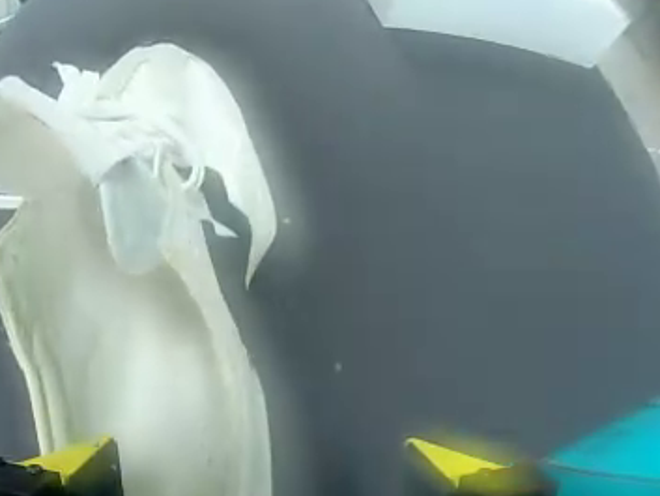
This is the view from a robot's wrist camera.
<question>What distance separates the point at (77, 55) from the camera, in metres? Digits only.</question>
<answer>0.264</answer>
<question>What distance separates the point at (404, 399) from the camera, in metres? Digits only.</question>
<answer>0.205</answer>
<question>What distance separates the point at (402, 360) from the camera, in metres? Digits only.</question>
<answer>0.213</answer>
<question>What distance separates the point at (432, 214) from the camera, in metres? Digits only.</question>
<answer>0.251</answer>
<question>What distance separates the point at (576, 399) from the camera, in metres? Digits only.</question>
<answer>0.224</answer>
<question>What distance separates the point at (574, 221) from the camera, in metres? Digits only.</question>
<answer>0.276</answer>
